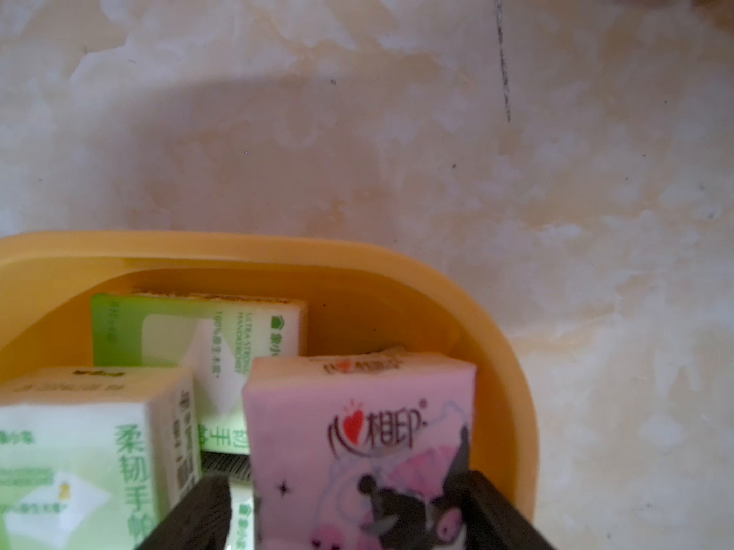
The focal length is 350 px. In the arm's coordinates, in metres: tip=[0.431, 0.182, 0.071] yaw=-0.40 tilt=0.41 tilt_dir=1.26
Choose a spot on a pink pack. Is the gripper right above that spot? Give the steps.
Pink pack: pixel (353, 427)
Where the gripper would land: (337, 503)
Gap right in the image ≈ 0.004 m
Gap up in the image ≈ 0.027 m
Image right, in the arm's axes = (cos(yaw), sin(yaw)) = (cos(-0.40), sin(-0.40)) = (0.921, -0.389)
Image up, in the arm's axes = (-sin(yaw), cos(yaw)) = (0.389, 0.921)
Move = gap right × image right + gap up × image up = 0.004 × (0.921, -0.389) + 0.027 × (0.389, 0.921) = (0.014, 0.023) m
New position = tip + move = (0.431, 0.182) + (0.014, 0.023) = (0.445, 0.205) m
Distance to move = √(0.014² + 0.023²) = 0.027 m
Lined up (within 0.02 m)? 0.027 ≥ 0.02, so no
